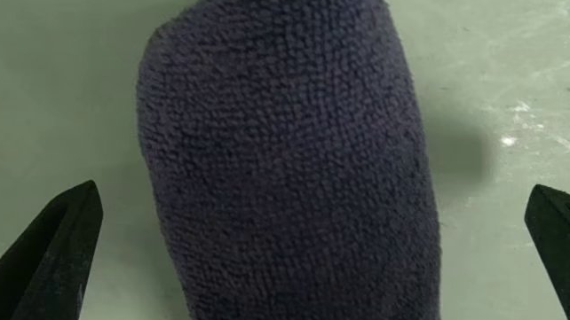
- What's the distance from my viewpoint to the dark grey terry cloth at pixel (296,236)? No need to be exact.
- Close to 0.09 m.
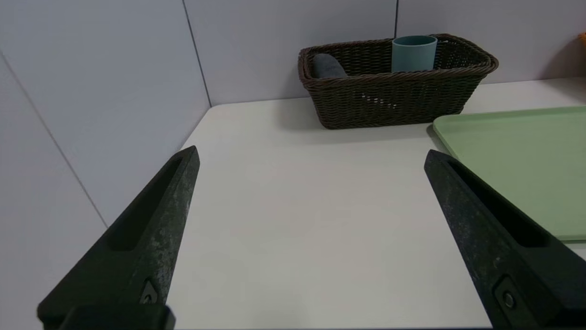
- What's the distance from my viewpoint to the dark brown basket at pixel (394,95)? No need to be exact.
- Close to 0.47 m.
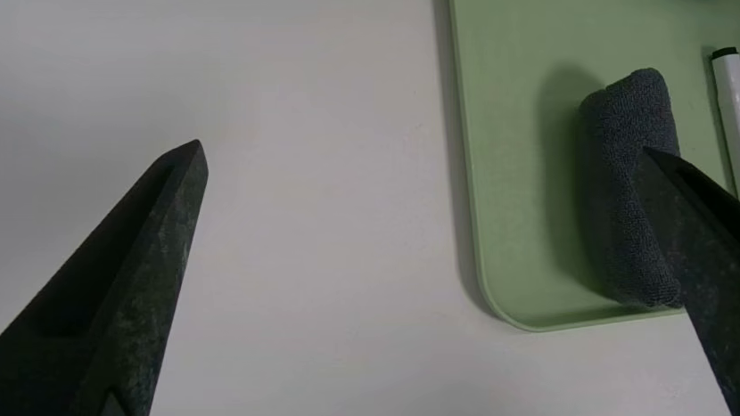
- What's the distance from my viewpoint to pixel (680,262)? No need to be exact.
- Close to 0.10 m.
